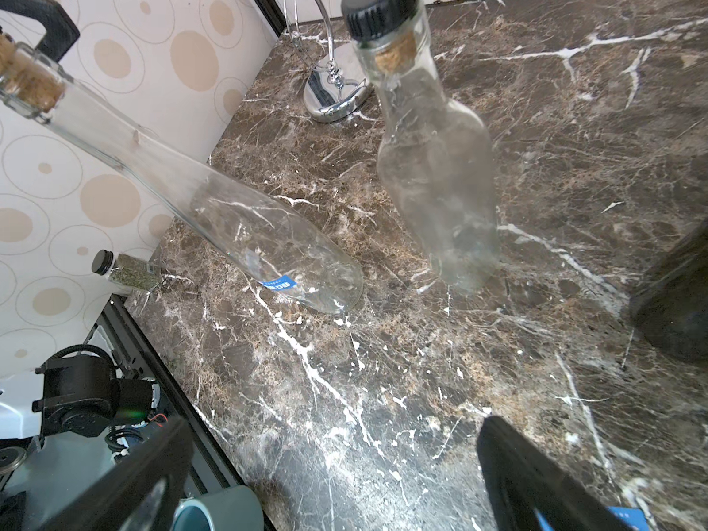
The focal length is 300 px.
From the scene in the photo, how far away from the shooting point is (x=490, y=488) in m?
0.093

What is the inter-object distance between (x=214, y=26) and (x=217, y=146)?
0.793ft

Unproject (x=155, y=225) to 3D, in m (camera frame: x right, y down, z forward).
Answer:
(-0.468, -0.089, 0.669)

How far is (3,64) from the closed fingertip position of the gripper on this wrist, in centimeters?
19.9

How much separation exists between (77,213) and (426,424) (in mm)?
712

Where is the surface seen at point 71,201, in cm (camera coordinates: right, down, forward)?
(-54.9, -11.7, 53.8)

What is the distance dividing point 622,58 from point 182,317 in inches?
27.06

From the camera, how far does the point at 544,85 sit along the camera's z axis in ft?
1.192

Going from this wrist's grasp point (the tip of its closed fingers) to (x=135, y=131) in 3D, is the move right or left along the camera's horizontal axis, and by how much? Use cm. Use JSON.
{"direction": "left", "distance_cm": 11.4}

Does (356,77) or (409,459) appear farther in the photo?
(356,77)

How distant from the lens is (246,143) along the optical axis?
0.605 m

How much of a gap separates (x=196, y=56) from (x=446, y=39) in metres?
0.526

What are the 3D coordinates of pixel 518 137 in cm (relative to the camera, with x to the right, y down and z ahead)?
(18.9, -13.8, 35.6)

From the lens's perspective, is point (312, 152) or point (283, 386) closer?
point (283, 386)

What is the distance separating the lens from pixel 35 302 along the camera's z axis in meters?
0.545

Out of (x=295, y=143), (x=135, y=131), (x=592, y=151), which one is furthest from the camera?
(x=295, y=143)

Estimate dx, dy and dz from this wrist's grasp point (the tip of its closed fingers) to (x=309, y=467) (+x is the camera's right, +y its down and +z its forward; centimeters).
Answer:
(-4.5, 16.1, 23.7)

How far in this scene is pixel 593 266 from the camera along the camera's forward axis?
285mm

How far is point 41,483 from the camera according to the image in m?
0.529

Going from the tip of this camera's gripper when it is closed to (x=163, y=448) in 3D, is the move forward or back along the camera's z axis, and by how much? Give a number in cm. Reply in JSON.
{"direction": "back", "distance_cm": 1.7}

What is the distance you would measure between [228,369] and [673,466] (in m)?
0.458

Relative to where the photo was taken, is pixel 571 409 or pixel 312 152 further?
pixel 312 152

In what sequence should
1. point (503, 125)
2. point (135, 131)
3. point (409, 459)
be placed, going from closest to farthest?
point (135, 131) → point (409, 459) → point (503, 125)

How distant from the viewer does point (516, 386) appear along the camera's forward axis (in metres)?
0.278

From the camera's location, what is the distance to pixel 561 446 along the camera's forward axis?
9.96 inches

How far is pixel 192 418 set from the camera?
0.429m

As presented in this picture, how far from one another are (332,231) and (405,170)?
265 millimetres
